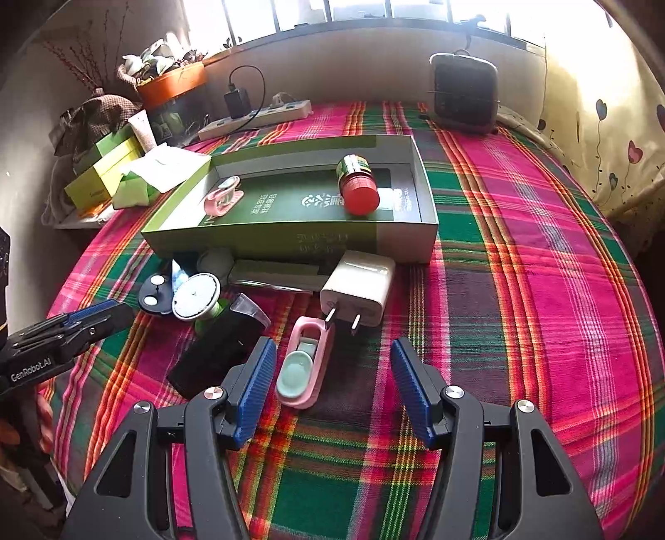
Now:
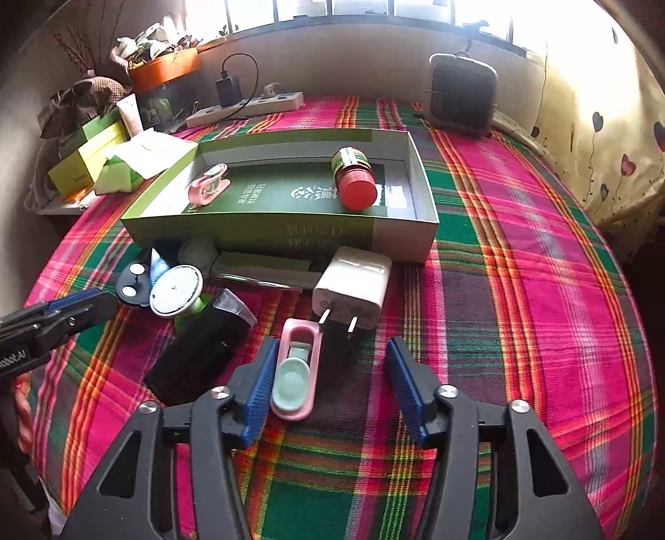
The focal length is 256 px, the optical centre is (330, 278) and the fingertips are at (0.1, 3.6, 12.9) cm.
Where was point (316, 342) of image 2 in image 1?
[322, 338]
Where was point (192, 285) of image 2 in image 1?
[211, 291]
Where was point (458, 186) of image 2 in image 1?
[463, 185]
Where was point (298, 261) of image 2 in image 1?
[307, 266]
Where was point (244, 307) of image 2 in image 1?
[258, 309]
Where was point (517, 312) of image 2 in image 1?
[521, 306]
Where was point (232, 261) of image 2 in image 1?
[247, 268]
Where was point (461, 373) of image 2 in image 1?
[464, 367]
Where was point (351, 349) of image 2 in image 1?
[356, 346]
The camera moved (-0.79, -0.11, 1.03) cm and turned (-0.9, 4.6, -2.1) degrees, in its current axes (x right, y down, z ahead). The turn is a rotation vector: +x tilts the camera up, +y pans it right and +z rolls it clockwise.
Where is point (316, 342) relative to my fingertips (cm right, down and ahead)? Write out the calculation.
In image 1: (322, 338)
Lens distortion: small
Corrected for the turn = (322, 338) rotated by (0.9, -4.6, 2.1) degrees = (299, 333)
Parallax in x = 299 - 316 = -17 px
Pixels from centre = 299 - 330 = -31 px
Depth = (focal length * move right - pixels from centre * move ahead) / parallax = (256 * (-0.79) - (-31) * 1.03) / (-17) = (-202.24 - (-31.93)) / (-17) = -170.31 / (-17) = 10.0 cm
Right of the camera = (x - centre x) * depth / focal length = (316 - 330) * 10.0 / 256 = -0.5 cm
Down from the camera = (y - centre y) * depth / focal length = (342 - 278) * 10.0 / 256 = 2.5 cm
Offset = (right, down, depth) - fingertips = (-0.5, 2.5, 10.0) - (0.1, 3.6, 12.9) = (-0.6, -1.1, -2.9) cm
Between the fingers? no
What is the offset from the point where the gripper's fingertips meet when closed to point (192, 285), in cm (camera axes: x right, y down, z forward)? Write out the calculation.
In image 1: (211, 291)
Lens distortion: too large to triangulate
Estimated depth ≈ 11.8 cm
Right of the camera ≈ -7.1 cm
Down from the camera ≈ 0.4 cm
Offset = (right, down, depth) - fingertips = (-7.1, 0.4, 11.8) - (0.1, 3.6, 12.9) = (-7.2, -3.2, -1.1) cm
Between the fingers? no
